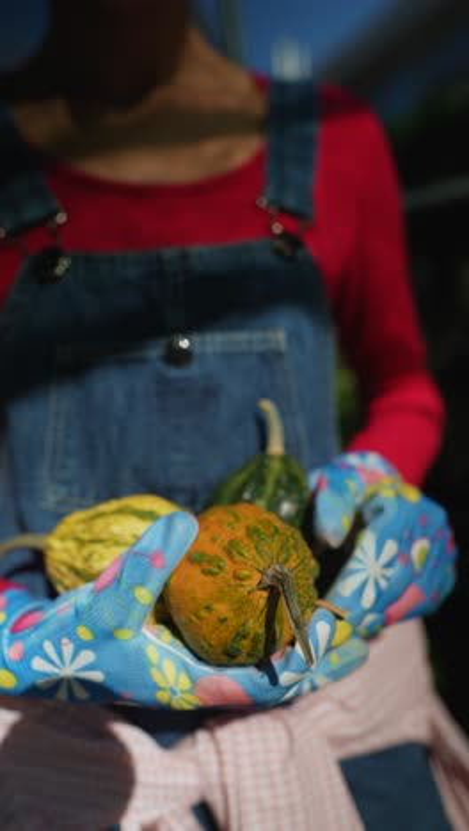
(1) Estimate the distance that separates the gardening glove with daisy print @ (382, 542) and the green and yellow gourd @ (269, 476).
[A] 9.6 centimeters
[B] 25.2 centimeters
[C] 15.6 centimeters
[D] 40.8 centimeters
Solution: A
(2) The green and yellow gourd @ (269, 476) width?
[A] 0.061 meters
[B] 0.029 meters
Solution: A
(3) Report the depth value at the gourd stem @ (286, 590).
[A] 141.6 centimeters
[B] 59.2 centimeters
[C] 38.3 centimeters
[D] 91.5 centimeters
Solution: B
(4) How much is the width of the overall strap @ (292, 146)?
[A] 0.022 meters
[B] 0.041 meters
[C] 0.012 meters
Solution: B
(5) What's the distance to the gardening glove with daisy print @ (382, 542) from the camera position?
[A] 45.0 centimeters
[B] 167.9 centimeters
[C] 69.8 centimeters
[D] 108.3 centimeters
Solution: C
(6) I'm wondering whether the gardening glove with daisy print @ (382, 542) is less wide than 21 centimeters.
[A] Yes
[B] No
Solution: A
